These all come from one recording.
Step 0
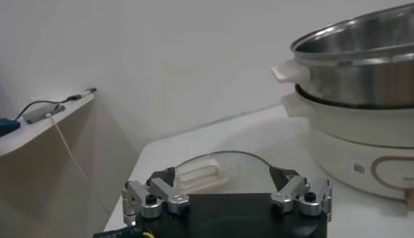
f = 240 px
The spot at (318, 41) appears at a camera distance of 0.458m.
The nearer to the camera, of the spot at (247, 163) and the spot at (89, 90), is the spot at (247, 163).
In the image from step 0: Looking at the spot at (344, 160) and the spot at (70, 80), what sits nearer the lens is the spot at (344, 160).
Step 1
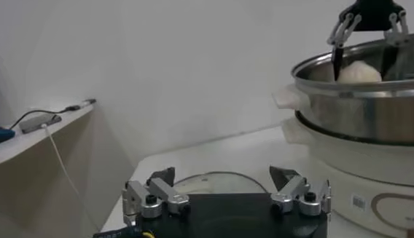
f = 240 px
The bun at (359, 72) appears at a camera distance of 0.405m.
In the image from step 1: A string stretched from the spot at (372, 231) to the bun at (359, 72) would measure 0.251m.
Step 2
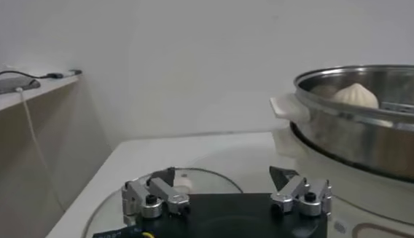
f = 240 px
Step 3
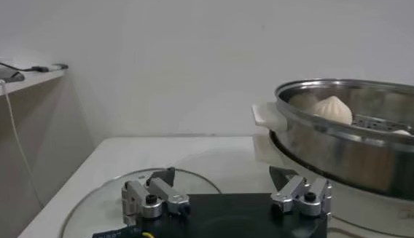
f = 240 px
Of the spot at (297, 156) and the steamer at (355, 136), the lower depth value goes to the steamer at (355, 136).
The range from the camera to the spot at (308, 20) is 0.630m.
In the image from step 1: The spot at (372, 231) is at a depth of 0.329m.
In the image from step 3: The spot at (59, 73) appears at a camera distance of 0.648m.
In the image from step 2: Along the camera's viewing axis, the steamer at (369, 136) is 0.247m out.
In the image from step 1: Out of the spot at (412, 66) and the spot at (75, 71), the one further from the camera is the spot at (75, 71).
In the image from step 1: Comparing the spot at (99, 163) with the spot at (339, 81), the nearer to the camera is the spot at (339, 81).
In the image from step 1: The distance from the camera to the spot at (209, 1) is 0.630m.
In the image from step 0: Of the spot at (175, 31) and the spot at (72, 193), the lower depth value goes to the spot at (175, 31).
